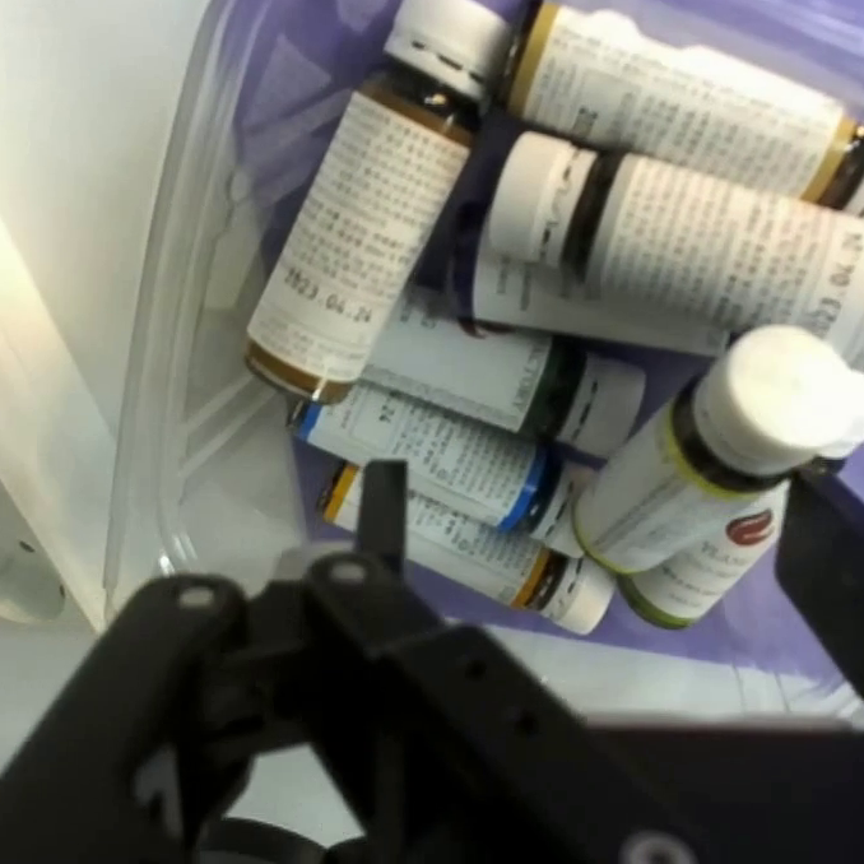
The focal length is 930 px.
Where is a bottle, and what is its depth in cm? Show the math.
Pixel: (409, 122)
Edge pixels: (320, 167), (434, 221)
Size in the image = √((434 − 320)² + (221 − 167)²) = 126 px
Physical size ≈ 2.3 cm
Distance from the camera = focal length × physical size ÷ size in the image = 930 × 2.3 ÷ 126 = 17.0 cm
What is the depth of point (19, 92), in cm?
21.3
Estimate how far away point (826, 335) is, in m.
0.149
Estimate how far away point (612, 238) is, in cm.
15.4
